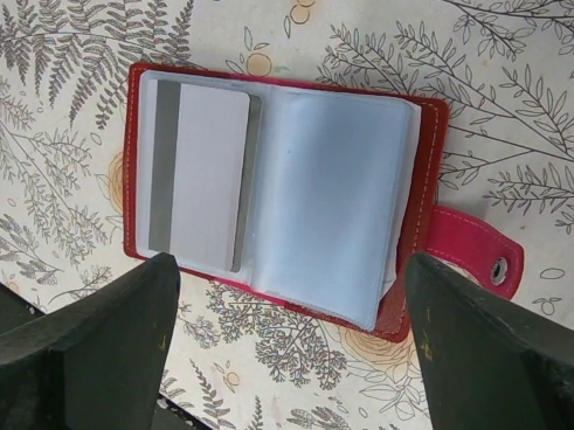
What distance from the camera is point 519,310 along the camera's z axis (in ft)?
0.319

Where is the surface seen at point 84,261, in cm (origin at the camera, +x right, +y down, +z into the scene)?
(-12.1, 2.8, 30.5)

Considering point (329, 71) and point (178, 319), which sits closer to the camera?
point (329, 71)

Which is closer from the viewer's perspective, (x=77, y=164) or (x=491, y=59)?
(x=491, y=59)

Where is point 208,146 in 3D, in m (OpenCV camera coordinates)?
(-0.036, -0.032, 0.234)

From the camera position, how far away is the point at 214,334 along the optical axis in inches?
10.69

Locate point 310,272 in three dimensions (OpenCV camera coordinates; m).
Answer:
(0.010, 0.025, 0.224)

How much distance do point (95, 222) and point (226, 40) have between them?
13.4cm

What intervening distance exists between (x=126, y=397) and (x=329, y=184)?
5.03 inches

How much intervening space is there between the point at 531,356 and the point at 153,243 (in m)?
0.213

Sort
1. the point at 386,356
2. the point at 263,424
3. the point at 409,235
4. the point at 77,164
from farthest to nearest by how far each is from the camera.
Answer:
the point at 77,164
the point at 263,424
the point at 386,356
the point at 409,235

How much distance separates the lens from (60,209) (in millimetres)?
305

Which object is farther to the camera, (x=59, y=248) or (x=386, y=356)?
(x=59, y=248)

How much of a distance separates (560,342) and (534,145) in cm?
12.5

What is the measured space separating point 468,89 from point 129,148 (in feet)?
0.549

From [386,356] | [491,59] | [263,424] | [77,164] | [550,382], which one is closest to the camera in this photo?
[550,382]

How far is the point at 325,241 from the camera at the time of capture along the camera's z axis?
217mm

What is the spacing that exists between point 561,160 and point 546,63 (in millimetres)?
35

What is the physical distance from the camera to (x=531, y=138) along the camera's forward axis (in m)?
0.184

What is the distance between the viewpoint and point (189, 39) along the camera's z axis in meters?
0.241

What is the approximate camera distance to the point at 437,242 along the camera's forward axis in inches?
8.09

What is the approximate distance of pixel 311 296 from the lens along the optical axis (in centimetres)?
22.7

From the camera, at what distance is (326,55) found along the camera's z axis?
0.212m
